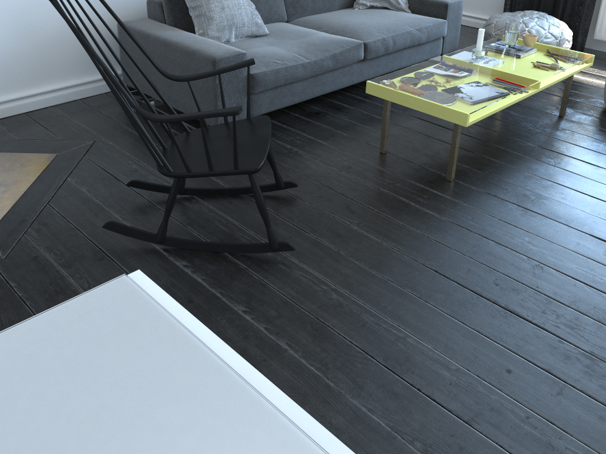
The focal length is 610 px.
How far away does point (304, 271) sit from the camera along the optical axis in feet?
7.71

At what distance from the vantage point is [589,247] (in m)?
2.52

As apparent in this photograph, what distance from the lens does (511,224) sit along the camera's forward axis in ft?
8.72

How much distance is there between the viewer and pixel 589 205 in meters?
2.81

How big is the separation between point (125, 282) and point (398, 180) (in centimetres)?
814

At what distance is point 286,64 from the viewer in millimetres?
3410

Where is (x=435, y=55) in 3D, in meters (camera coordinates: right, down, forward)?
(1.01, -1.30, 4.47)

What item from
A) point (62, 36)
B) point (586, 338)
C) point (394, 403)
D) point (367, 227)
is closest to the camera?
point (394, 403)

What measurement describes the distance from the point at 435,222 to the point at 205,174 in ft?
3.42

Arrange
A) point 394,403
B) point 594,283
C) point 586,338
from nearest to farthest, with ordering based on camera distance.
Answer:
point 394,403
point 586,338
point 594,283

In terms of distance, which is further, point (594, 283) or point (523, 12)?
point (523, 12)

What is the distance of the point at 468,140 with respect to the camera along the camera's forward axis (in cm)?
340

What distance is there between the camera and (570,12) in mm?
4824

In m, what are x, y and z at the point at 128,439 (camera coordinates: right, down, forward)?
(-2.58, 3.12, 9.45)

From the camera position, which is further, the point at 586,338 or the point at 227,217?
the point at 227,217

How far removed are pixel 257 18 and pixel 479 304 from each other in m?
2.34

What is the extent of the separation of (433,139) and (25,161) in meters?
2.19

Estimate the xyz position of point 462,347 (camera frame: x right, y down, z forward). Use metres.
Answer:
(0.52, 0.39, 2.03)

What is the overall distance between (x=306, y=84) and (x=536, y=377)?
2.24 m

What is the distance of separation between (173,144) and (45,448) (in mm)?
8283

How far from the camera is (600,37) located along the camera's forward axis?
4.87 m

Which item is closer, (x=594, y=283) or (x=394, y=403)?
(x=394, y=403)

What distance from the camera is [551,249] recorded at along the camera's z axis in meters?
2.50
